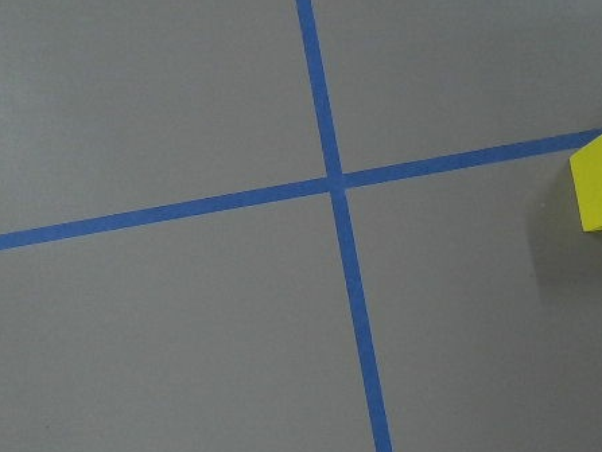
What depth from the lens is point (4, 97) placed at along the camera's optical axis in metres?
0.425

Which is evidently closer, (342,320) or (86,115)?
(342,320)

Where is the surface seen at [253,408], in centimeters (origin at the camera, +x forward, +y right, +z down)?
(38.9, -3.0, 11.5)

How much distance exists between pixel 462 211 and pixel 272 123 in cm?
13.6

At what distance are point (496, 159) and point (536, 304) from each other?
3.76 inches

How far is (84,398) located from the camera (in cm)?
39.5

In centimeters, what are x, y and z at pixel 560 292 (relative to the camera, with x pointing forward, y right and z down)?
(39.0, 16.3, 4.2)

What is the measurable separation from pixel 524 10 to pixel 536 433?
0.891 ft

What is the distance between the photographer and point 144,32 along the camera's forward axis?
0.426 m

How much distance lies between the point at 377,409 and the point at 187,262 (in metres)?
0.153

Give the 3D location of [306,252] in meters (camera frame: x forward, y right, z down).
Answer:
(0.401, 0.003, 0.017)

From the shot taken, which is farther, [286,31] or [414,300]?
[286,31]

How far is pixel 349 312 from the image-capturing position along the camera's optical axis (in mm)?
395

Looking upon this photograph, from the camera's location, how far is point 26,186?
16.37 inches

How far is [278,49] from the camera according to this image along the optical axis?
42.0 cm

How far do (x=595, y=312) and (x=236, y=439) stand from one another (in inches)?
9.38

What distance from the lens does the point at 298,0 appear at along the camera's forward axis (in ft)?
1.393

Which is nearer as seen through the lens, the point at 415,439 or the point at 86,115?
the point at 415,439

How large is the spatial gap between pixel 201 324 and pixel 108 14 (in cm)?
21.9

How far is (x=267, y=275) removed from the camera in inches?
15.76

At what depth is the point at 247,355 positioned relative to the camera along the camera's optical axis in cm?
39.4
